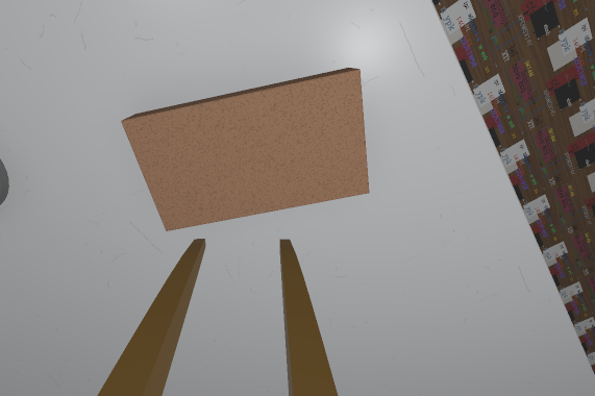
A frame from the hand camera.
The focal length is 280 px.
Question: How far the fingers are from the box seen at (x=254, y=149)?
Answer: It's 0.087 metres.

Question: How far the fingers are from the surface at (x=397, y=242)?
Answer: It's 0.207 metres.

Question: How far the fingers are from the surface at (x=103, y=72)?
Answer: It's 0.178 metres.

